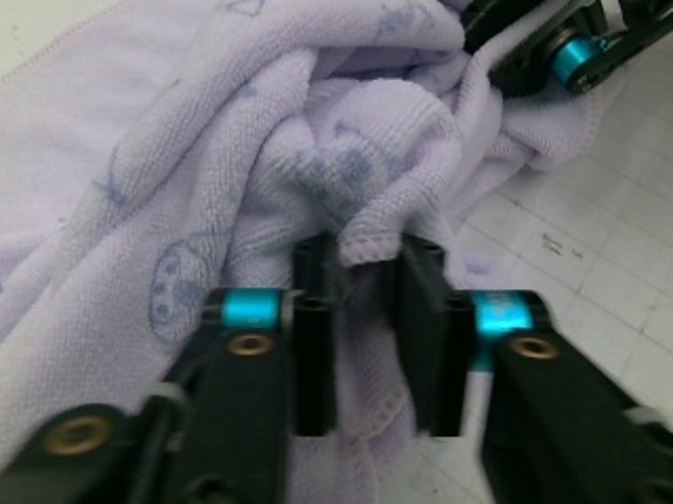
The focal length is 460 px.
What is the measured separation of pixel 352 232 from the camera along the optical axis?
102 millimetres

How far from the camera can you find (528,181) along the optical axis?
0.593 feet

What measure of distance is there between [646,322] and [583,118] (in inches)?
3.02

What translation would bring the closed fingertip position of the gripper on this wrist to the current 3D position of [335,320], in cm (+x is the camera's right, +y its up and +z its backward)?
(-0.6, -0.5, 3.3)

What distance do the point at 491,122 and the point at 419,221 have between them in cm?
7.6

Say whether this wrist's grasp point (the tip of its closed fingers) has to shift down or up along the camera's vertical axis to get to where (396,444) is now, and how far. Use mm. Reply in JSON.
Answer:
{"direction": "down", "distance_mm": 44}

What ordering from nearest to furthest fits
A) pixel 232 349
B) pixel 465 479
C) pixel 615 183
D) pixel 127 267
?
pixel 232 349
pixel 127 267
pixel 465 479
pixel 615 183

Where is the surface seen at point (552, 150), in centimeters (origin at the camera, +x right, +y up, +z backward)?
(8.0, 3.8, -17.1)

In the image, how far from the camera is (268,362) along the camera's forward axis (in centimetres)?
6.6

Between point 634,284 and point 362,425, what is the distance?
12.1 cm

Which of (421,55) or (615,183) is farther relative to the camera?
(615,183)

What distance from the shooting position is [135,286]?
9.5cm

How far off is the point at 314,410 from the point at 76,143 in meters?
0.158

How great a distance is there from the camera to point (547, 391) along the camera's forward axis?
6.2 cm

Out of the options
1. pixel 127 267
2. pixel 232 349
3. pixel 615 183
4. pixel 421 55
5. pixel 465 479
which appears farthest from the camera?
pixel 615 183

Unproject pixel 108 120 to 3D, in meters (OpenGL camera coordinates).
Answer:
(-0.094, 0.054, -0.184)

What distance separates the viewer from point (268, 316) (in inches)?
3.12

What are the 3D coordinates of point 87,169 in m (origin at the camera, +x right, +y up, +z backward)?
(-0.097, 0.032, -0.174)

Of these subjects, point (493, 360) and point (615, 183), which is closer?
point (493, 360)

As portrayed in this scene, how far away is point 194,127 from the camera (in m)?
0.102

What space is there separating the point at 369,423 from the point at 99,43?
203mm

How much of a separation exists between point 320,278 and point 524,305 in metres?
0.037

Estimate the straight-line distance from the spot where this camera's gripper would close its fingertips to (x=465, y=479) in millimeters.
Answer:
71

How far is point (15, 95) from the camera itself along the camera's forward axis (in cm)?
18.8

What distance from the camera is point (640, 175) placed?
18.6 cm

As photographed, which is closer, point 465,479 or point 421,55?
point 465,479

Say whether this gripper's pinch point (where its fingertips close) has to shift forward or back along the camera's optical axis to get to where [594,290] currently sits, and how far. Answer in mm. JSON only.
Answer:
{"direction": "forward", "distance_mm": 50}
